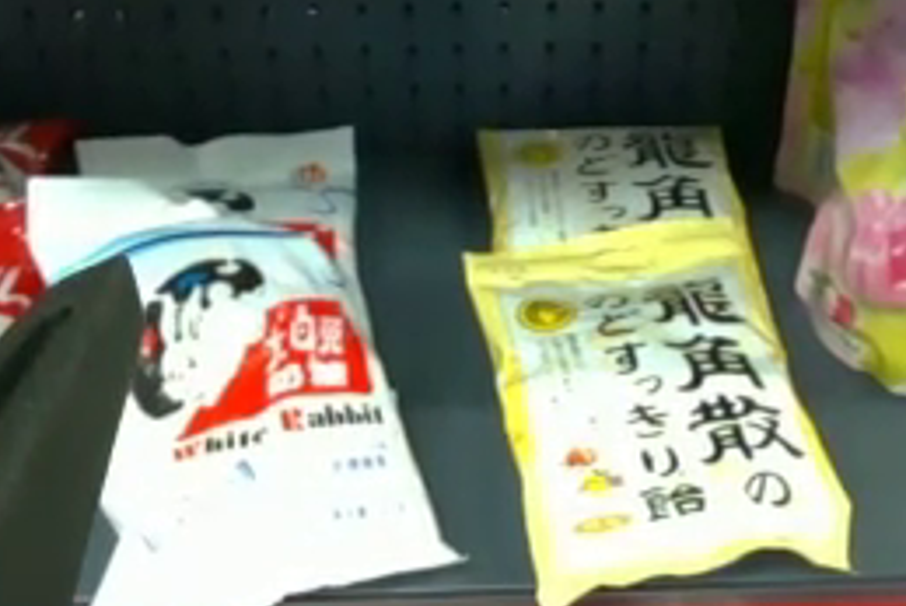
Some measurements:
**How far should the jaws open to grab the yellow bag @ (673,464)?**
114 mm

